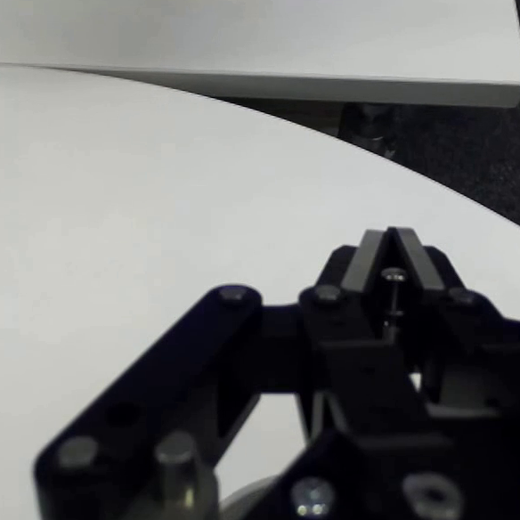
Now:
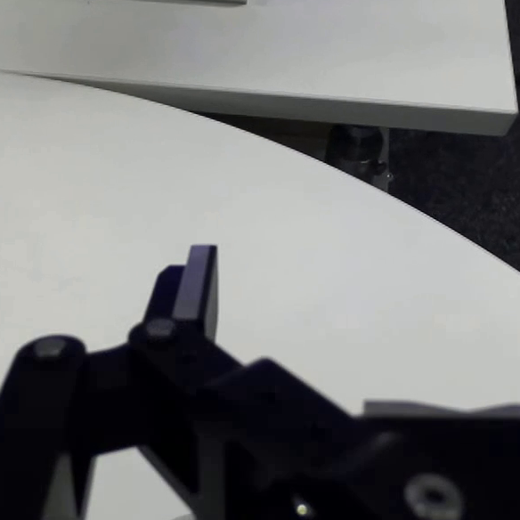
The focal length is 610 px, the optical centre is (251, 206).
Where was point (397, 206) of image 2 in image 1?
[418, 180]
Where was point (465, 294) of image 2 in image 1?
[488, 263]
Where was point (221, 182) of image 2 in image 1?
[244, 165]
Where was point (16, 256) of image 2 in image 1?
[50, 247]
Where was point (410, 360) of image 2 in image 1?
hidden
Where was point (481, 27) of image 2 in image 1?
[488, 0]
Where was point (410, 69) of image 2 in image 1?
[422, 45]
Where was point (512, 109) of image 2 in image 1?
out of view
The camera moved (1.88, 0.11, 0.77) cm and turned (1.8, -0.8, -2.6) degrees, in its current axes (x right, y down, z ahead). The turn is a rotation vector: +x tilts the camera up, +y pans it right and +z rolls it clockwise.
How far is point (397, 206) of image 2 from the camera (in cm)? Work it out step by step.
Match in image 1: (418, 180)
Lens distortion: small
With the camera's turn undone = (418, 180) rotated by (-1.8, 0.8, 2.6) degrees = (428, 207)
Disparity in x = 428 - 397 = 31 px
Pixels from centre = 428 - 251 = 177 px
Depth = (focal length * move right - pixels from centre * move ahead) / disparity = (610 * 1.88 - 177 * 0.77) / 31 = (1146.8 - 136.29) / 31 = 1010.51 / 31 = 32.6 cm
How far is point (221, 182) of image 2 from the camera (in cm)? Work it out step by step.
Match in image 1: (244, 165)
Lens distortion: small
With the camera's turn undone = (244, 165) rotated by (-1.8, 0.8, 2.6) degrees = (254, 184)
Disparity in x = 254 - 221 = 33 px
Pixels from centre = 254 - 251 = 3 px
Depth = (focal length * move right - pixels from centre * move ahead) / disparity = (610 * 1.88 - 3 * 0.77) / 33 = (1146.8 - 2.31) / 33 = 1144.49 / 33 = 34.7 cm
